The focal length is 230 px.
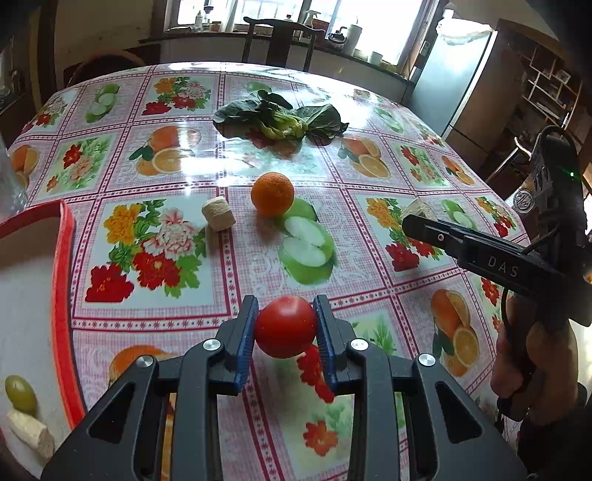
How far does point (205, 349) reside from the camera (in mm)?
76

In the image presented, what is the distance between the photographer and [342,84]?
39.3cm

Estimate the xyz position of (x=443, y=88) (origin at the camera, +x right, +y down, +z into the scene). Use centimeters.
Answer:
(104.0, -101.3, 95.8)

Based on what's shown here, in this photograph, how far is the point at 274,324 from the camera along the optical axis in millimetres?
100

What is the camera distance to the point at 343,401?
11.5cm

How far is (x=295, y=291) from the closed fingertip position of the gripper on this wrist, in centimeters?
2.7

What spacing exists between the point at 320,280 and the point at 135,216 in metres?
0.159

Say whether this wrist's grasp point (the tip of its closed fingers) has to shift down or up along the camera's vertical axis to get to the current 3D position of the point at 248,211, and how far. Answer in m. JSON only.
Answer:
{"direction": "up", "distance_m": 0.062}

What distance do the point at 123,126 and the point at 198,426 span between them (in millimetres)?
322

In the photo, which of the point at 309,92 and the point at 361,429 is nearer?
the point at 361,429

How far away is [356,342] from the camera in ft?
0.262

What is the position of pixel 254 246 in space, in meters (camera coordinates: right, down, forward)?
(-0.023, 0.003, 0.170)

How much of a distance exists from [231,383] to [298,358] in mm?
71

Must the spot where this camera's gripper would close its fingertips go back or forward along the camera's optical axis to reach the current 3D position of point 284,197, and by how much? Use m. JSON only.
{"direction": "forward", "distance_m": 0.045}

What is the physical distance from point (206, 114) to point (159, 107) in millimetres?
72

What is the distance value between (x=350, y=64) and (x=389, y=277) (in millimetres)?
1609

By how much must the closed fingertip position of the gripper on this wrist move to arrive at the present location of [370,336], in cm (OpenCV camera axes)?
(6.2, 3.2, 1.5)

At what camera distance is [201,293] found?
140mm

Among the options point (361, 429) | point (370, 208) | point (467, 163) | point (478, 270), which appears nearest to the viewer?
point (361, 429)

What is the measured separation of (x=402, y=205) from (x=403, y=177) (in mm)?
66

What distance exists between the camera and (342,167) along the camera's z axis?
0.851 feet

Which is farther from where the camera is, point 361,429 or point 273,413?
point 273,413

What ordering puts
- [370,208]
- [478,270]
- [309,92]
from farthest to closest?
[309,92], [370,208], [478,270]

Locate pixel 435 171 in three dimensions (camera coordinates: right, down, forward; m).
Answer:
(0.268, -0.128, 0.325)

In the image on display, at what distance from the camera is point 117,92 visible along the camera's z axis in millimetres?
219

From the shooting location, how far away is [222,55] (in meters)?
0.985
